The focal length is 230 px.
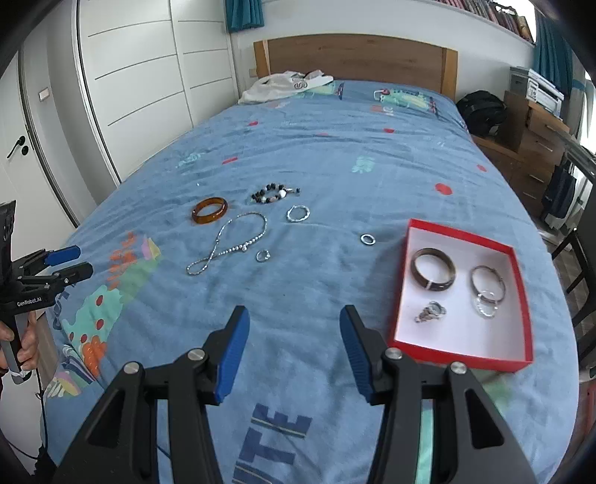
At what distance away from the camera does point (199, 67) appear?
117.3 cm

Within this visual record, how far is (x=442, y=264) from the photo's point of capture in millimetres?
294

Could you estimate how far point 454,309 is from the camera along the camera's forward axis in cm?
24.2

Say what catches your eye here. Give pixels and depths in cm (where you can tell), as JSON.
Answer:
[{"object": "red box", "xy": [406, 317], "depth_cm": 24.9}, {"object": "small ring", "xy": [263, 255]}, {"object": "silver chain necklace", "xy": [231, 244]}, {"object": "black-and-white bead bracelet", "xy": [274, 194]}, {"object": "flat silver ring", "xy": [368, 239]}, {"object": "dark bangle", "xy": [433, 274]}]

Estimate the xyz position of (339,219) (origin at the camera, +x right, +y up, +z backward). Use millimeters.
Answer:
(74, 52, -371)

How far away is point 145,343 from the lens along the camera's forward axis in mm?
251

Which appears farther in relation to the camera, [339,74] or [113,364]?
[339,74]

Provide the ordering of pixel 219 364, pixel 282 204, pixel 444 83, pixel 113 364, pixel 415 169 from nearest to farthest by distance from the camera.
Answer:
pixel 219 364 → pixel 113 364 → pixel 282 204 → pixel 415 169 → pixel 444 83

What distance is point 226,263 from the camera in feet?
1.10

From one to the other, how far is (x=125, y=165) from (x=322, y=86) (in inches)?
49.18

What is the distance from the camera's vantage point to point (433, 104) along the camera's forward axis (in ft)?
3.02

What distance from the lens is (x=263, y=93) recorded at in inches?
47.56

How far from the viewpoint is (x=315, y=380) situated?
0.701 ft

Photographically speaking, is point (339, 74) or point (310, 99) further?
point (339, 74)

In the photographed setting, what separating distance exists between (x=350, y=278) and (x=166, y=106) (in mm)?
1514

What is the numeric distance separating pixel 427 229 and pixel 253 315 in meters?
0.29

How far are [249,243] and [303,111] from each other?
2.787ft

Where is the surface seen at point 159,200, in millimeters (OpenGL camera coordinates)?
(-334, 125, -486)
